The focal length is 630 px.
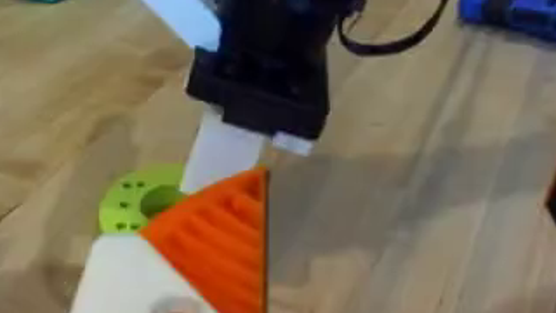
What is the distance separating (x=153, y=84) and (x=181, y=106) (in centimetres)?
4.4

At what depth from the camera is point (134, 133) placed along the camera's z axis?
49.0 centimetres

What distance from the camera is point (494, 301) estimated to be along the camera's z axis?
0.376m

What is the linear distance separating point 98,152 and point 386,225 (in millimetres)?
217

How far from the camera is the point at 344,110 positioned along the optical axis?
531 mm

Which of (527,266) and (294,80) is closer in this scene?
(294,80)

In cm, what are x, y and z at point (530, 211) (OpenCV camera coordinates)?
(17.4, 3.8, 44.2)

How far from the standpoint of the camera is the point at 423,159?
19.04 inches

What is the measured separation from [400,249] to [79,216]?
0.210m

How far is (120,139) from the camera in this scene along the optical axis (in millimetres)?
481

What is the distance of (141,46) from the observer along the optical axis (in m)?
0.603

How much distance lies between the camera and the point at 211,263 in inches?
5.55

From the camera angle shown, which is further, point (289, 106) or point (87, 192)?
point (87, 192)

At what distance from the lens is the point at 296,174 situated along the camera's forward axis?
460 millimetres

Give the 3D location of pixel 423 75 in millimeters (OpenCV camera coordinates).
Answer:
(133, -74, 587)

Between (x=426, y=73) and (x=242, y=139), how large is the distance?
335 mm

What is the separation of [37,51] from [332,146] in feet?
0.982

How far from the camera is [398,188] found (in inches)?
17.86

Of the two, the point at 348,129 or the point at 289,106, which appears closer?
the point at 289,106

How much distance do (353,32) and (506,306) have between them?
35.3 cm

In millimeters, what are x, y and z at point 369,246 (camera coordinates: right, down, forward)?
(58, 57, 405)

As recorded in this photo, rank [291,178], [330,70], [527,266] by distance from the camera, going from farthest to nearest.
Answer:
[330,70] > [291,178] > [527,266]

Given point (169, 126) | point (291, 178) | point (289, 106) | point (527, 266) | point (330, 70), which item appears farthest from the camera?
point (330, 70)
